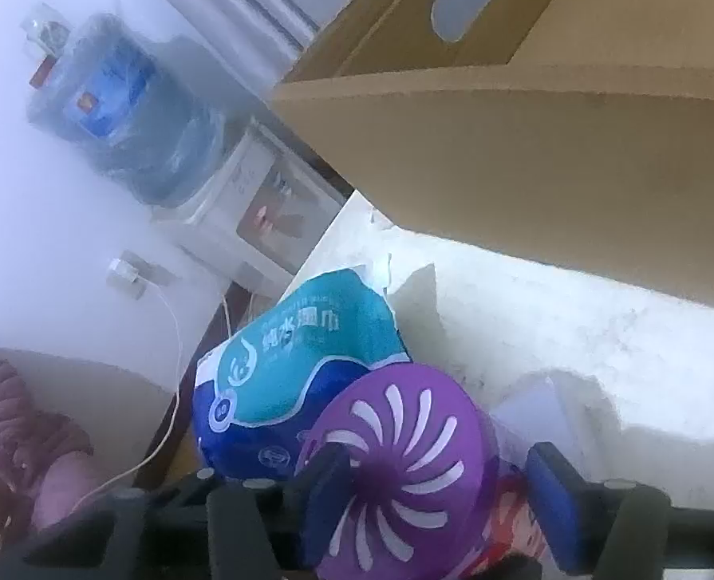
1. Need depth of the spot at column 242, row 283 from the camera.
about 1512 millimeters
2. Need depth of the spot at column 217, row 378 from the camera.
about 295 millimeters
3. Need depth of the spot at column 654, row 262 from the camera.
about 205 millimeters
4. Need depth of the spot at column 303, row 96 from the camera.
about 261 millimeters
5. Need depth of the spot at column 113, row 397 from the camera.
about 1387 millimeters
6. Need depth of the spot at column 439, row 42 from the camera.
about 341 millimeters
